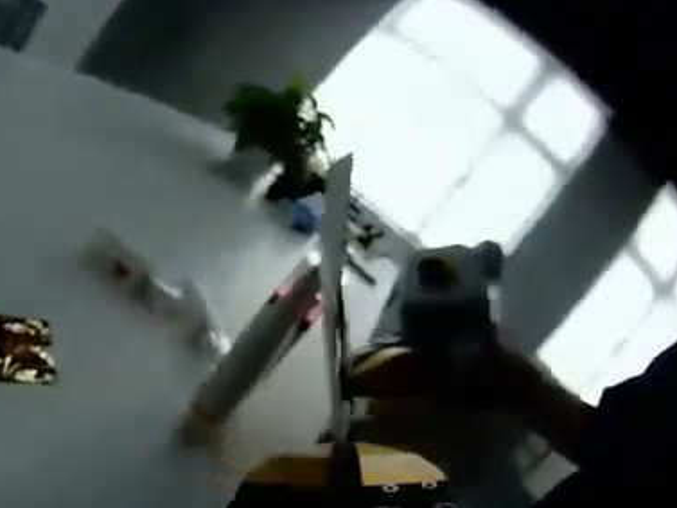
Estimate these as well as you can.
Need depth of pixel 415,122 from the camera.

8.0 feet

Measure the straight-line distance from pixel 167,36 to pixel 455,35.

7.2 feet

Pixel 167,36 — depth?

8.2 feet

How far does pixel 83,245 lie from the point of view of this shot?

1.2 feet

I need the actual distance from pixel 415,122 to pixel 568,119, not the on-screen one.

3.7 feet

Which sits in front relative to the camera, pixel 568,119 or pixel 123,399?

Pixel 123,399

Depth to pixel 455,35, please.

7.6 feet

